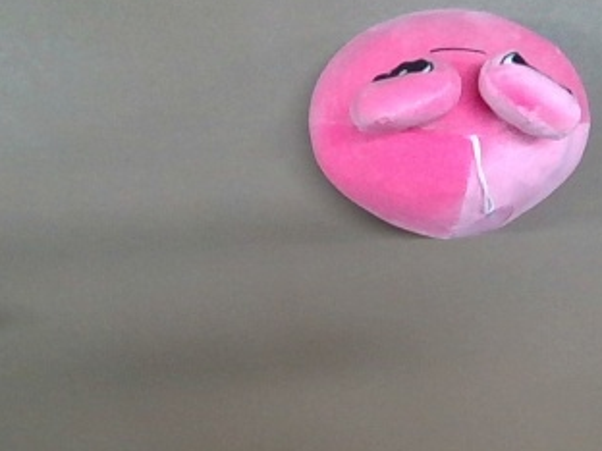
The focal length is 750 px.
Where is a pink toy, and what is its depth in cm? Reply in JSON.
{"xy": [450, 116], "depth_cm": 43.2}
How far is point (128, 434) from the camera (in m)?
0.660
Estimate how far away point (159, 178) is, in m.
0.601
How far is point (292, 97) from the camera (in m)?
0.581
